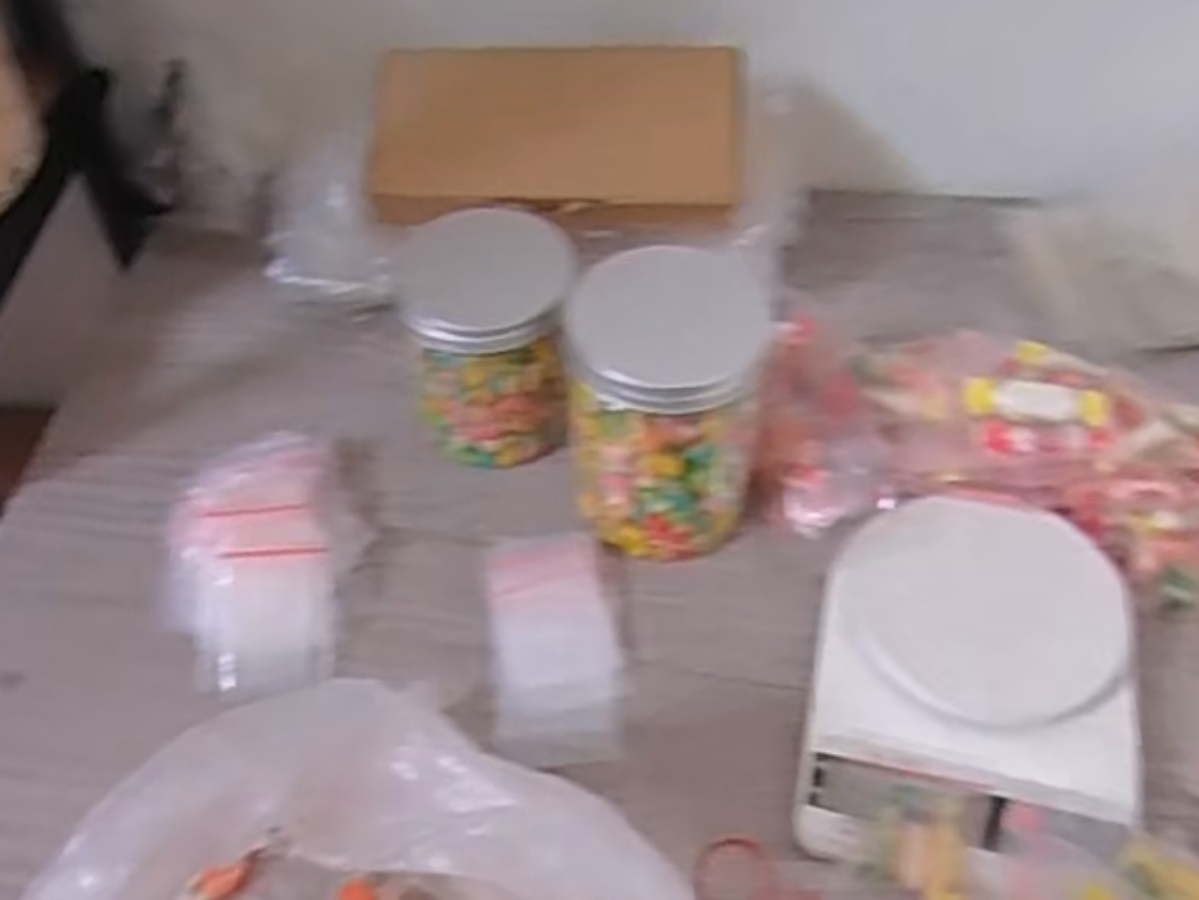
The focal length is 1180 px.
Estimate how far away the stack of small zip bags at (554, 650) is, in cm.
54.9
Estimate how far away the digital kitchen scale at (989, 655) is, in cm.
50.6
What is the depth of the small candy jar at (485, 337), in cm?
60.2
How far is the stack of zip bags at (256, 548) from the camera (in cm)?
58.2
